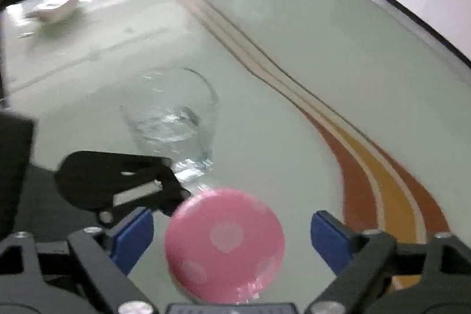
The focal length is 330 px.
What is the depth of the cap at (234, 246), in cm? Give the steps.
Actual size: about 7.7 cm
Edges: (164, 246), (285, 246)
Size in pixels = 285 - 164 = 121 px
Depth = focal length * actual size / size in pixels = 330 * 7.7 / 121 = 21.0 cm
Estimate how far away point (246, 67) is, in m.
0.550
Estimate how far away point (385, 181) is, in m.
0.430
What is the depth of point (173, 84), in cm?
37.5
